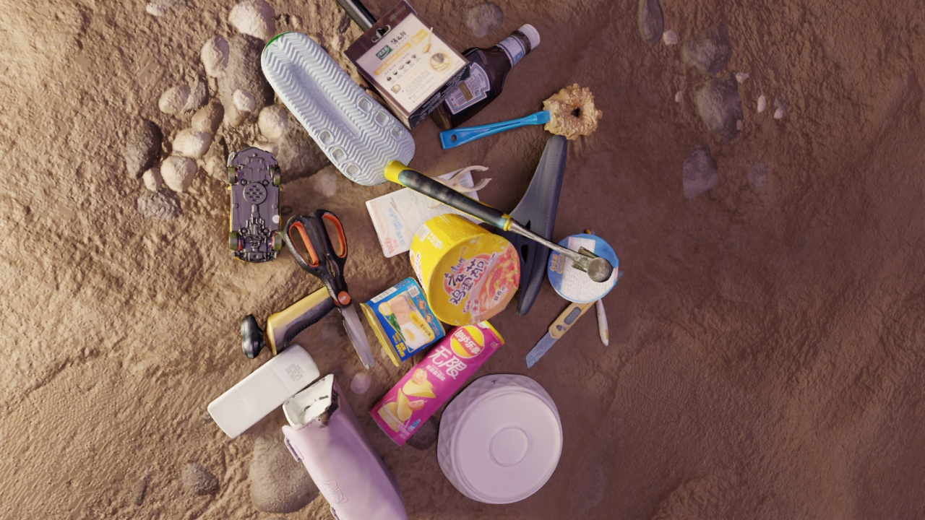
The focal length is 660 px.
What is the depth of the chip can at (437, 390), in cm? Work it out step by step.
Edges: (489, 323), (382, 430)
Physical size parallel to the image plane ≈ 21.9 cm
Size in pixels = √((489 − 382)² + (430 − 323)²) = 151 px
Distance = focal length × physical size / size in pixels = 660 × 21.9 / 151 = 95.7 cm
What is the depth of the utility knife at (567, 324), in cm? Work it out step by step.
Edges: (525, 357), (608, 332)
Physical size parallel to the image plane ≈ 13.6 cm
Size in pixels = √((608 − 525)² + (357 − 332)²) = 87 px
Distance = focal length × physical size / size in pixels = 660 × 13.6 / 87 = 103.2 cm
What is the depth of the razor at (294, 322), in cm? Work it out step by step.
Edges: (241, 342), (335, 307)
Physical size parallel to the image plane ≈ 13.7 cm
Size in pixels = √((335 − 241)² + (342 − 307)²) = 100 px
Distance = focal length × physical size / size in pixels = 660 × 13.7 / 100 = 90.4 cm
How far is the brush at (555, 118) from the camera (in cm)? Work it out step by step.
Edges: (442, 148), (592, 94)
Physical size parallel to the image plane ≈ 23.6 cm
Size in pixels = √((592 − 442)² + (148 − 94)²) = 159 px
Distance = focal length × physical size / size in pixels = 660 × 23.6 / 159 = 98.0 cm
